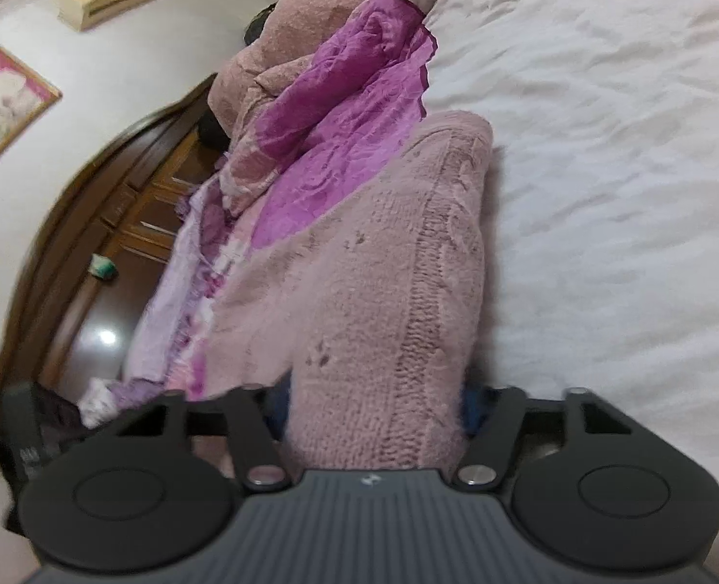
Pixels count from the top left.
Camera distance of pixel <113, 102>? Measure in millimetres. It's about 1297 millimetres away.
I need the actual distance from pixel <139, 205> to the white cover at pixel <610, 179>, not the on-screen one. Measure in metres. approx 1.508 metres
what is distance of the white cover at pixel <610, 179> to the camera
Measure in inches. It's about 4.9 inches away.
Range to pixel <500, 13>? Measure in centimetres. Pixel <500, 13> sits about 29.4 centimetres away.
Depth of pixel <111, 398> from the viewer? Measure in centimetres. It's roughly 70.2 centimetres from the lens.
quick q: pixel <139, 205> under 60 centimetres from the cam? No.
